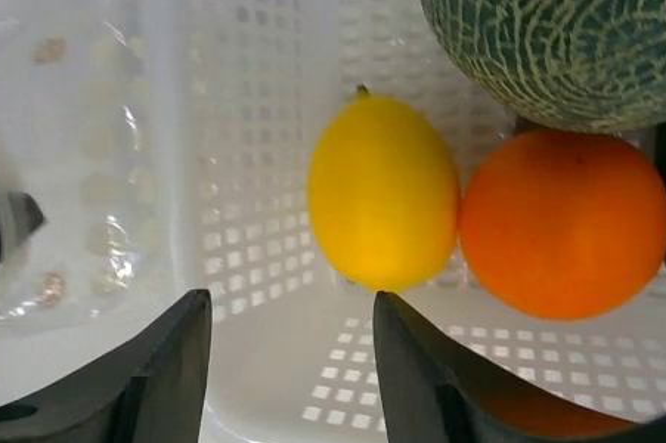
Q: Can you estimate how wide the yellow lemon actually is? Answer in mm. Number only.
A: 65
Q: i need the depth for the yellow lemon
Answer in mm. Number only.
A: 231
